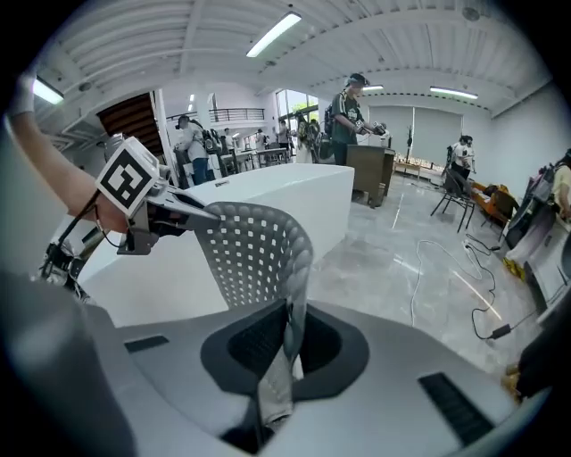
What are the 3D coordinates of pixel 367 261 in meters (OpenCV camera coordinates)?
(0.555, 0.202, 0.856)

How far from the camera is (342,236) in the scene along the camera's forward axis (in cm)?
106.3

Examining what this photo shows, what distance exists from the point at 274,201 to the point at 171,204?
364mm

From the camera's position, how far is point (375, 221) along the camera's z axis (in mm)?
1274

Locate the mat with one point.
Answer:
[254, 255]

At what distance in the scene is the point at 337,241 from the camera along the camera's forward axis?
3.394ft

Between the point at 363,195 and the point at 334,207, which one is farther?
the point at 363,195

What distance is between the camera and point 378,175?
1.310m

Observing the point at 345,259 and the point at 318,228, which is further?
the point at 345,259

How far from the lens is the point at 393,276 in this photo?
2.370ft

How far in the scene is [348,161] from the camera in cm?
150.4

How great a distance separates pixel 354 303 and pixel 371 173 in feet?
4.731

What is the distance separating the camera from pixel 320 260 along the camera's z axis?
924 millimetres

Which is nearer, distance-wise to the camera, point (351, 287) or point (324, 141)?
point (351, 287)

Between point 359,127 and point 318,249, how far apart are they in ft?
5.005

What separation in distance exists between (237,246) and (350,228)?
123.0 centimetres

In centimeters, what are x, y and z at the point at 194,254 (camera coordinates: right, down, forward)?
(-31.0, 7.2, 39.3)

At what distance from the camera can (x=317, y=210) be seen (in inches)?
27.28
